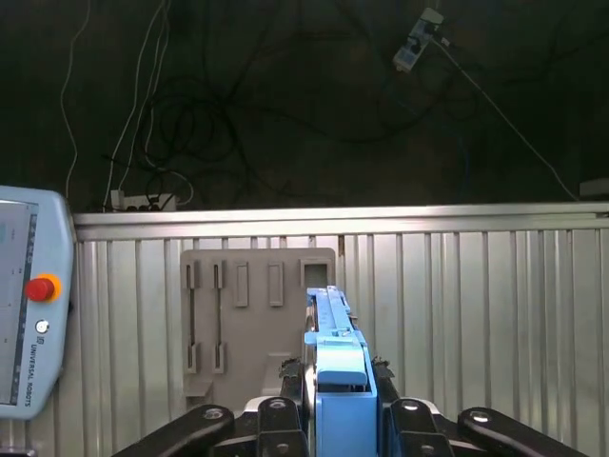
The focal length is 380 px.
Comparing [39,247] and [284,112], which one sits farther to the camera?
[284,112]

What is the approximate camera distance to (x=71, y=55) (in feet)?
4.456

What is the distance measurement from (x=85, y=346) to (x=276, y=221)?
0.314 metres

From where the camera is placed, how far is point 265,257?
19.91 inches

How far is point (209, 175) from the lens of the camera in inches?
52.67

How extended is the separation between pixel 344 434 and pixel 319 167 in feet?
4.082

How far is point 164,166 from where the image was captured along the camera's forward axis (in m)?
1.342

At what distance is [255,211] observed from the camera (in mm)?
514

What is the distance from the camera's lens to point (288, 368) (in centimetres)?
14.9

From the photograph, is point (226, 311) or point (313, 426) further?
point (226, 311)

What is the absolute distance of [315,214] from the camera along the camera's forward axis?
0.515m

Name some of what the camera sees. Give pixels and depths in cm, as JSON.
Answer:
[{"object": "ribbed metal table", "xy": [477, 315], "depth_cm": 51.7}, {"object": "disk", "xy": [336, 334], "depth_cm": 16.3}, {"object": "grey holder plate", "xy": [253, 325], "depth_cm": 50.7}, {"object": "teach pendant", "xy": [29, 315], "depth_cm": 47.5}]

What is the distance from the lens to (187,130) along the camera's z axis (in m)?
1.339

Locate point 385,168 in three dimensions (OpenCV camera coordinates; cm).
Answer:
(28.9, -22.7, 133.6)

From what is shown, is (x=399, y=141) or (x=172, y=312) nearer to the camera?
(x=172, y=312)

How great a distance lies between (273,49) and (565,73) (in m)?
1.055

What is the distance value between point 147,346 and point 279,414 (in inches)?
18.35

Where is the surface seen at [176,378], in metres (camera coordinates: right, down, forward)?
(-0.176, 0.200, 0.514)
